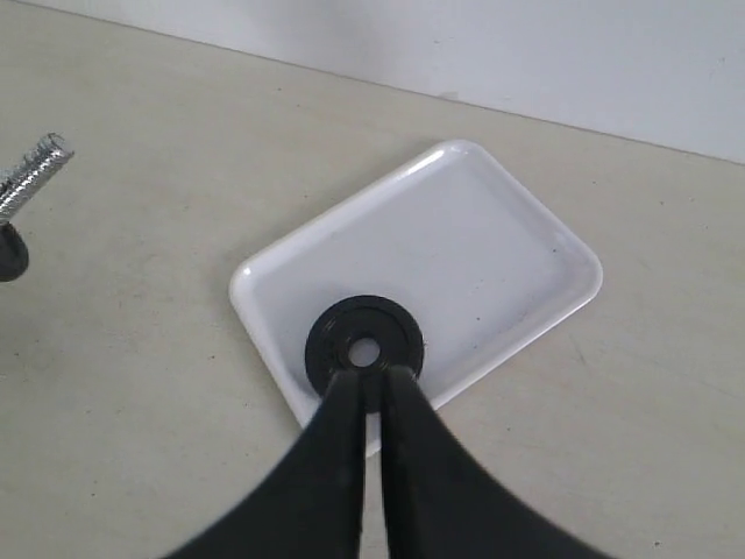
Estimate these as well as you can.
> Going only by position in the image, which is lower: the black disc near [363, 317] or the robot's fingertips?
The robot's fingertips.
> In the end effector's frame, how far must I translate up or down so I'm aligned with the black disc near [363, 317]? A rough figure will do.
14 cm down.
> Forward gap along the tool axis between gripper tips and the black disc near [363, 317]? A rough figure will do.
32 cm.
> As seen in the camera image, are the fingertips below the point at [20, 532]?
No.
